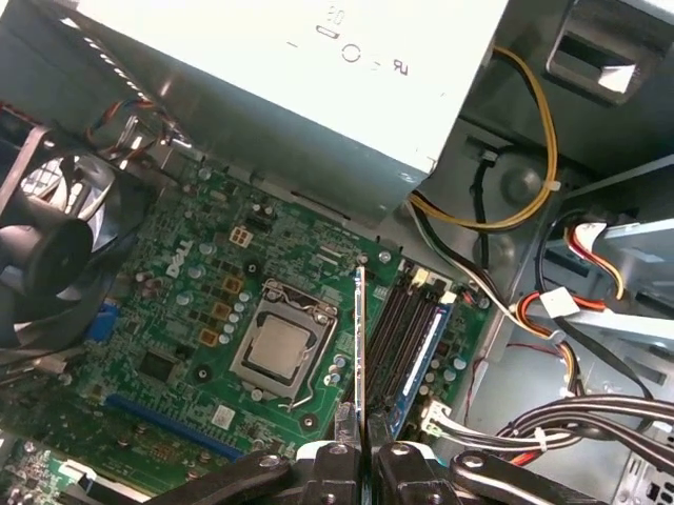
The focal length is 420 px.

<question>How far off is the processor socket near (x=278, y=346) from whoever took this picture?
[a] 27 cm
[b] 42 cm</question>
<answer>[a] 27 cm</answer>
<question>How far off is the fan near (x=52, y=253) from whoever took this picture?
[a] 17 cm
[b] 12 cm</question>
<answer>[a] 17 cm</answer>
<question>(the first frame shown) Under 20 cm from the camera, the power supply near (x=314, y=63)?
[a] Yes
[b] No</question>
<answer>[a] Yes</answer>
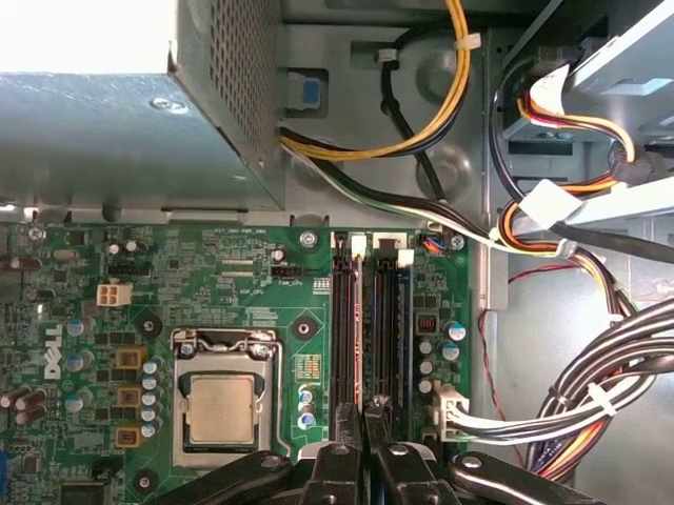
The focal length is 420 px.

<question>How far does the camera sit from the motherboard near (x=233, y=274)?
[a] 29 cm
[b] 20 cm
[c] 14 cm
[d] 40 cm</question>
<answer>[b] 20 cm</answer>
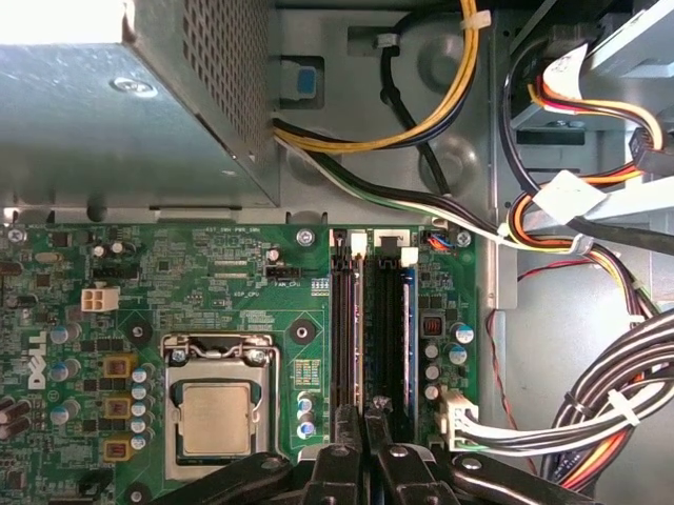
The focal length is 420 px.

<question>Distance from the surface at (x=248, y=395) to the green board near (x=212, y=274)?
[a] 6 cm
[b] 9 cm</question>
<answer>[a] 6 cm</answer>
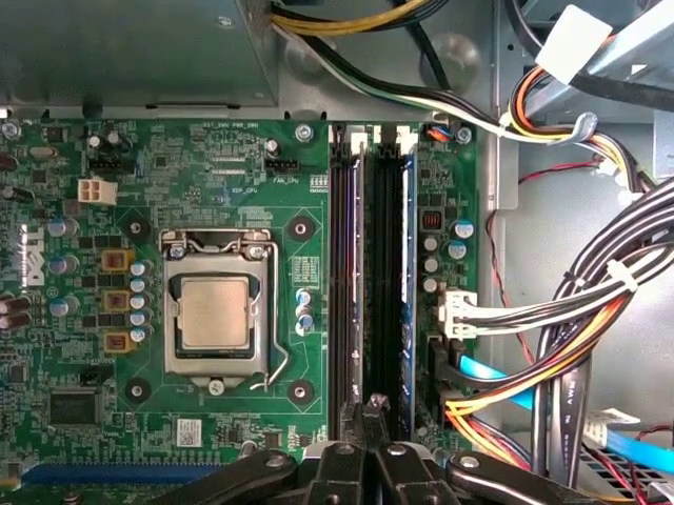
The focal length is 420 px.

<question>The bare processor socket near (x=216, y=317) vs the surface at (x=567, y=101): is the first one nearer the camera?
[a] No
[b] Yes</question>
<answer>[a] No</answer>
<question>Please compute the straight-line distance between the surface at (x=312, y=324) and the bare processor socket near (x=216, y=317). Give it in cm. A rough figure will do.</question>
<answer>4 cm</answer>
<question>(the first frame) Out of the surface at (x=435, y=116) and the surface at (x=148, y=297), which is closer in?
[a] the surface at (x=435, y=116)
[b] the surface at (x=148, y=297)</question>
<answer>[a] the surface at (x=435, y=116)</answer>
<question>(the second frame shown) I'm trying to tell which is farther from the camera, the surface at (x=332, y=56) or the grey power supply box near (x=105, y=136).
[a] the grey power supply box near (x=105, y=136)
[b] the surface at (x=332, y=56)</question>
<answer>[b] the surface at (x=332, y=56)</answer>
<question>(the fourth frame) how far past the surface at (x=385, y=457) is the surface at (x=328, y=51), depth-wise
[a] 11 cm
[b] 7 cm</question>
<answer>[b] 7 cm</answer>
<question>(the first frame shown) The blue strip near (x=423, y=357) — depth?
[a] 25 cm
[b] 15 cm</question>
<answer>[a] 25 cm</answer>
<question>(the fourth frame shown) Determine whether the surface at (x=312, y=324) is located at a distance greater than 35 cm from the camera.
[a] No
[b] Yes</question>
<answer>[a] No</answer>
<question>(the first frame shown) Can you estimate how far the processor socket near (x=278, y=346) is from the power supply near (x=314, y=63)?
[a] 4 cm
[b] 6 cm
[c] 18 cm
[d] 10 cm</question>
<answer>[c] 18 cm</answer>
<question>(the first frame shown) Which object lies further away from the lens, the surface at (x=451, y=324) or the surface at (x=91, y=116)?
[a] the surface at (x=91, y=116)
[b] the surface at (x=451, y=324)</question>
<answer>[b] the surface at (x=451, y=324)</answer>
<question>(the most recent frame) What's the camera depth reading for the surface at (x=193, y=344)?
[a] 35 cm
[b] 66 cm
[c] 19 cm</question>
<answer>[c] 19 cm</answer>
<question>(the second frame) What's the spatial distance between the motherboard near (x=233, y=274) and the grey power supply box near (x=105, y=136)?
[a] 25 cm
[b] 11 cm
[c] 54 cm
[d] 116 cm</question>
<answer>[b] 11 cm</answer>
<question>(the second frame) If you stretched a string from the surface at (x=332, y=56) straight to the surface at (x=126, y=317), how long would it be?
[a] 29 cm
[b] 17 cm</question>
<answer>[b] 17 cm</answer>
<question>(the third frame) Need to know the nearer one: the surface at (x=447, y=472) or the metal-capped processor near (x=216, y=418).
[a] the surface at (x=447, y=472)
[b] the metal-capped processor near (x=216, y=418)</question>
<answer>[a] the surface at (x=447, y=472)</answer>
